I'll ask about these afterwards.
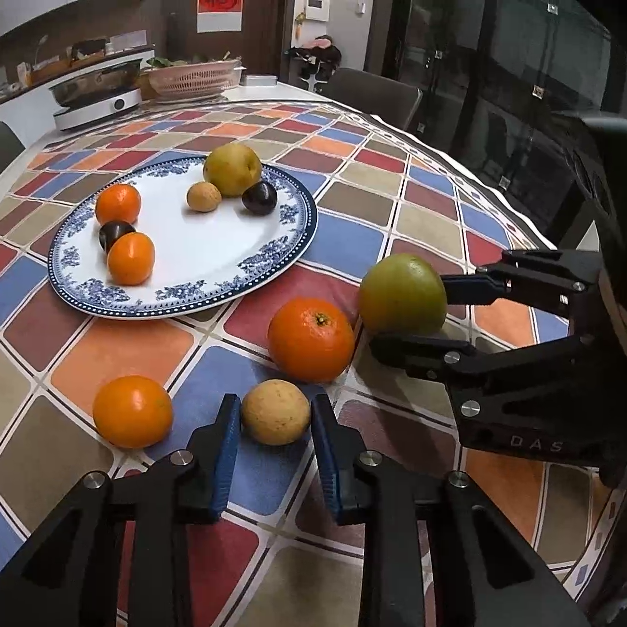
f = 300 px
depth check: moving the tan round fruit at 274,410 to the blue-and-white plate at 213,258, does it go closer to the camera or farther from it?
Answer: Farther.
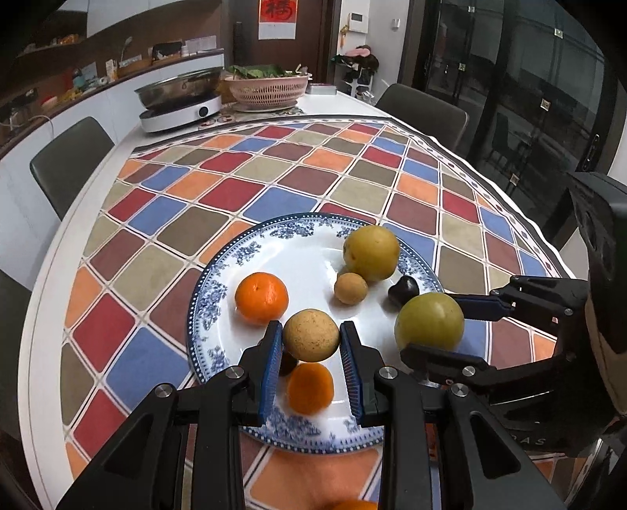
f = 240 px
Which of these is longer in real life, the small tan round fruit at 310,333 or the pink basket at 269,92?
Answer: The pink basket.
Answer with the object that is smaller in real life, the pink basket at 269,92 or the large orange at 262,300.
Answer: The large orange.
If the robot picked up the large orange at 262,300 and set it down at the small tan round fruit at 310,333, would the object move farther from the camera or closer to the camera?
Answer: Closer.
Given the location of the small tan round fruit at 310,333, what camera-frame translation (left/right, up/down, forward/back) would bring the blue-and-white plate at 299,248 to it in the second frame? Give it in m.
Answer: 0.011 meters right / 0.047 meters down / 0.126 meters back.
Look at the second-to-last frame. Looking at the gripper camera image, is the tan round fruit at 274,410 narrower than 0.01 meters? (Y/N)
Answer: N.
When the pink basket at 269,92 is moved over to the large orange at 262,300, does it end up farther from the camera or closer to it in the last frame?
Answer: Closer.
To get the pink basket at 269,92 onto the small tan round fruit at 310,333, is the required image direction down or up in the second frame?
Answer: Down.
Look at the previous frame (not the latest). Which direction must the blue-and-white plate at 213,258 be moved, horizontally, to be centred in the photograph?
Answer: Right.
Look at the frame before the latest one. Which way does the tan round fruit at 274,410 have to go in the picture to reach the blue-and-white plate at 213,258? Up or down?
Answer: Up.
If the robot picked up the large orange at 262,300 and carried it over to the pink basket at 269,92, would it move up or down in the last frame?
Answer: Up.
